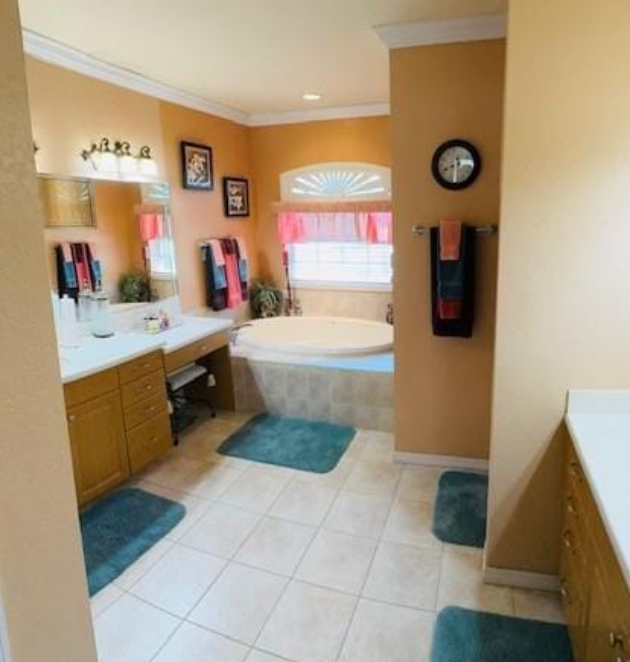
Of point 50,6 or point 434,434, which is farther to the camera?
point 434,434

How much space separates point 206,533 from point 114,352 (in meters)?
1.17

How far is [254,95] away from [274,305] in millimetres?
2060

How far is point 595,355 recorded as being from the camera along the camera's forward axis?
1.64m

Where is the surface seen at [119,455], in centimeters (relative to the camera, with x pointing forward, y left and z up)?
(284, 112, -71)

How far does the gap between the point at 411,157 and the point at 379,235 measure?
177 centimetres

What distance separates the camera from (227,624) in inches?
79.3

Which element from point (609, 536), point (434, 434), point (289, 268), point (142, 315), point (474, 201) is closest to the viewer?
point (609, 536)

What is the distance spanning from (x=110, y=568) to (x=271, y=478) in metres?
0.95

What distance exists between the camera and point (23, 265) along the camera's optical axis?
2.74 ft

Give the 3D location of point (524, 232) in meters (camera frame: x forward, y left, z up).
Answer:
(1.60, -0.81, 0.38)

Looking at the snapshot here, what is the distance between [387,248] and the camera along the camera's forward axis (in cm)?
442

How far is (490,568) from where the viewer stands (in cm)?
205

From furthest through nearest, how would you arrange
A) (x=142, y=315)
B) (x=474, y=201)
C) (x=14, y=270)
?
(x=142, y=315) > (x=474, y=201) > (x=14, y=270)

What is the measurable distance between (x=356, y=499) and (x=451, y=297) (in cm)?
131

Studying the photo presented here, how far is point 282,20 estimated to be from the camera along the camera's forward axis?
2.20m

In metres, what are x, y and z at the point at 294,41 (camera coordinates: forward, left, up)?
(2.48, 0.11, 1.69)

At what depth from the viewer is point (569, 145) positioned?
1.48m

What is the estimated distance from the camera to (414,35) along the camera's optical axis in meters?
2.30

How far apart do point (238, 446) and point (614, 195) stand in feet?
9.22

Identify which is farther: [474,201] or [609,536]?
[474,201]

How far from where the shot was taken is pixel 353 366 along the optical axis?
11.5ft

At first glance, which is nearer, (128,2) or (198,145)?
(128,2)
